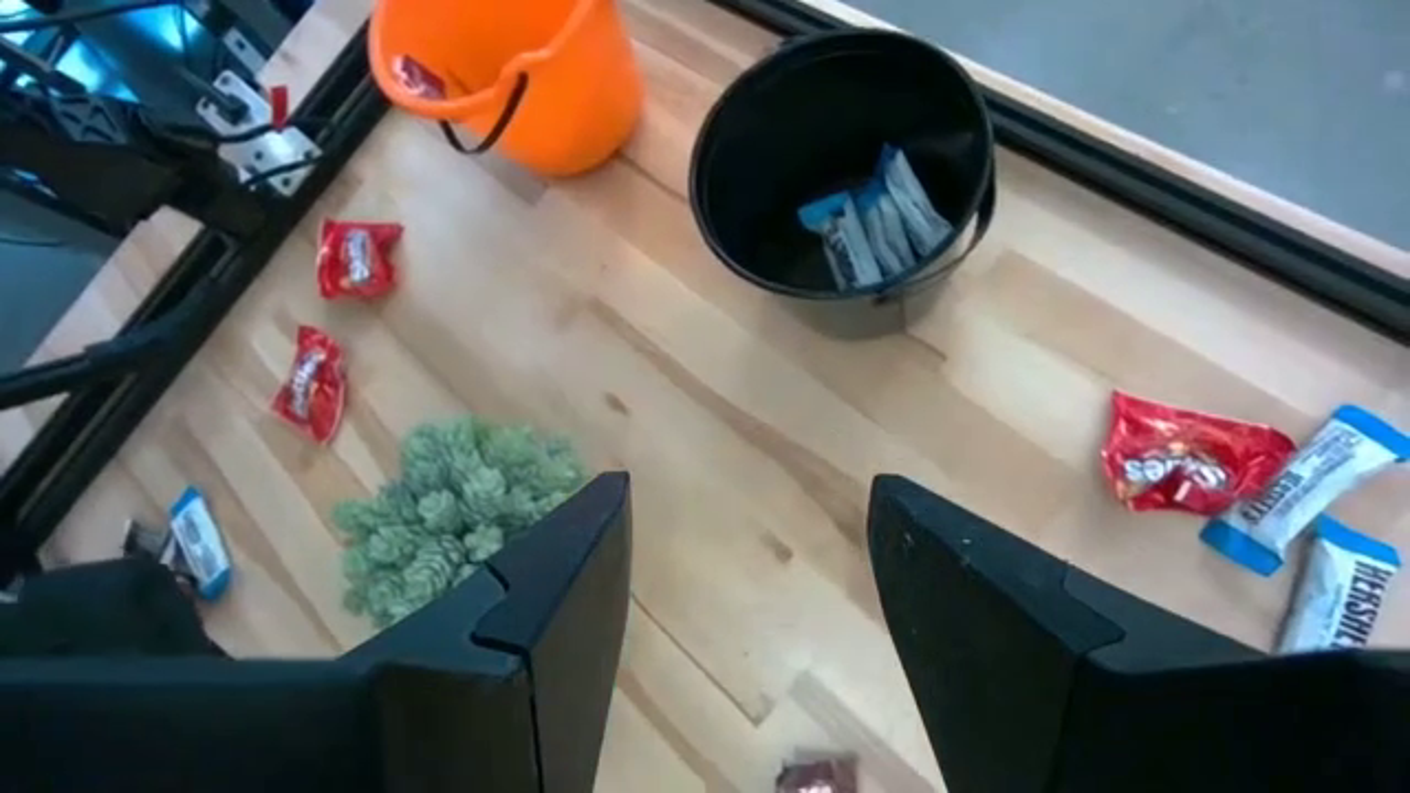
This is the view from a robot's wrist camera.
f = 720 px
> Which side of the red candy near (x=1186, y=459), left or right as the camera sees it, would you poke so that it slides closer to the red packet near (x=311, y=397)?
Right
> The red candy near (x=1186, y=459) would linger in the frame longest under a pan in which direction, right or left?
Right
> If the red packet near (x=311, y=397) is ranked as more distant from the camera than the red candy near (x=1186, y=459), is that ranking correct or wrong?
Correct
